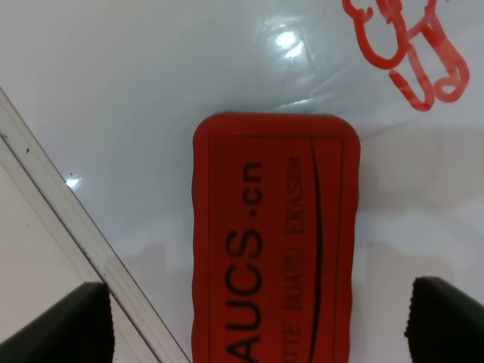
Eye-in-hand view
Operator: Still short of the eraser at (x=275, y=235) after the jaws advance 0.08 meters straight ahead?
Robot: No.
